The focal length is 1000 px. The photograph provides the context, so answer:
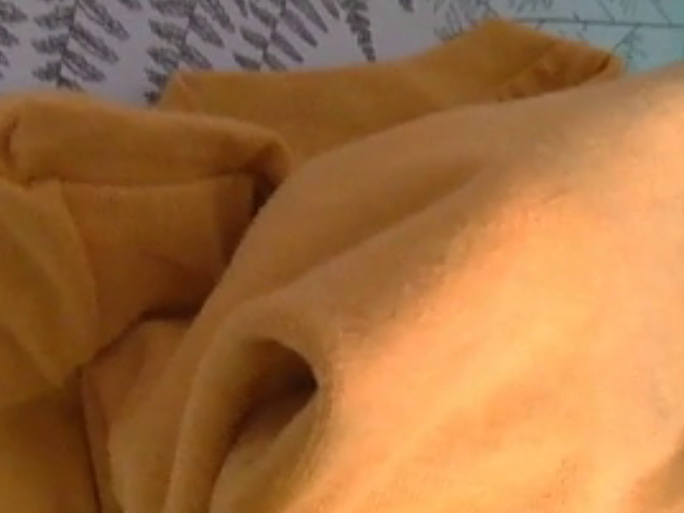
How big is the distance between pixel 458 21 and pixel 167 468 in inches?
5.99

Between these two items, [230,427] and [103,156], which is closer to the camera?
[230,427]

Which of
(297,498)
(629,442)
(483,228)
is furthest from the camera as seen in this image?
(629,442)

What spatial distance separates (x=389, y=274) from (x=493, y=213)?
1.7 cm

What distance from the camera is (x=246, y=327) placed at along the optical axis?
97 millimetres

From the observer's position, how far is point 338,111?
0.603 ft

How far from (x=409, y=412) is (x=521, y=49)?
14.7 centimetres

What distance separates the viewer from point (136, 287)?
0.129m

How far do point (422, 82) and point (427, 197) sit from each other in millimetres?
90

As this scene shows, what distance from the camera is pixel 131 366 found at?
0.420 ft

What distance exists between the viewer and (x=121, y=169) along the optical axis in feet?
0.410

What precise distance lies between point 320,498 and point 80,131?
0.183 ft

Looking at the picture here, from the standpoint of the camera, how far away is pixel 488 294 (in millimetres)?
112

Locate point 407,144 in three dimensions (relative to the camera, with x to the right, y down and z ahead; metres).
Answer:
(0.008, -0.014, 0.129)

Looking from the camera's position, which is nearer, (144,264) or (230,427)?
(230,427)

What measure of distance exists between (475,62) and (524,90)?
1.2 centimetres

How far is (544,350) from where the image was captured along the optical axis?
12.4cm

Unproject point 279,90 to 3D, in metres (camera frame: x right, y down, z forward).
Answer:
(-0.011, -0.029, 0.175)

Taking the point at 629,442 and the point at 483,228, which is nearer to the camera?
the point at 483,228

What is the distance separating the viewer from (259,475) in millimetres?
92

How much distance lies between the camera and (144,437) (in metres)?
0.111

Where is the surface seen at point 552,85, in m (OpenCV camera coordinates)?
(0.046, -0.038, 0.230)

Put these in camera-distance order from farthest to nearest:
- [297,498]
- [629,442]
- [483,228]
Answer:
1. [629,442]
2. [483,228]
3. [297,498]
